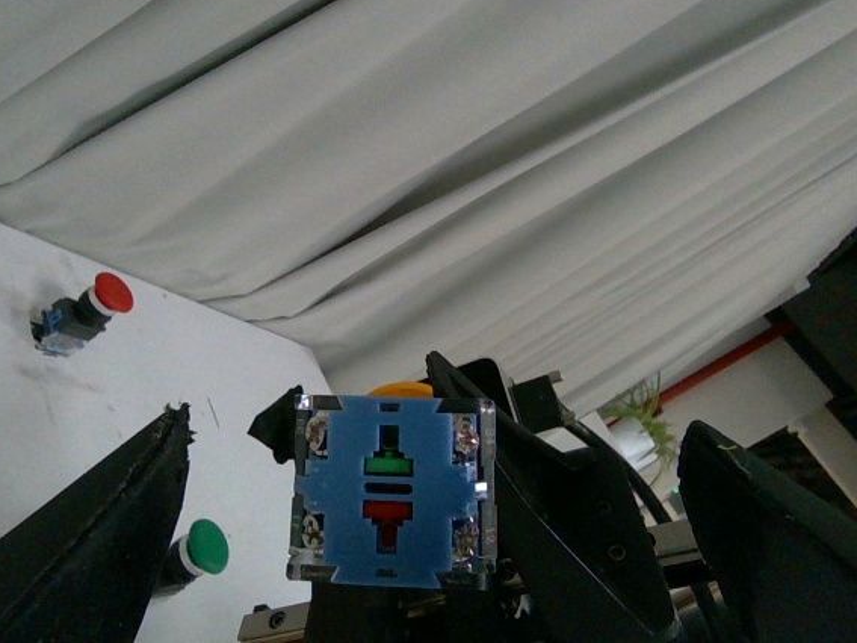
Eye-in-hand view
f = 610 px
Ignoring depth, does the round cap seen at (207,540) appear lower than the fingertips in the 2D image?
yes

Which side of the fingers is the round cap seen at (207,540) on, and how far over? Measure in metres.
left 0.13 metres

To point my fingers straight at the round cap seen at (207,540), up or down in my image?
down

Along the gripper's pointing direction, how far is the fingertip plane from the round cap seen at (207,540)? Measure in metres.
0.20 metres

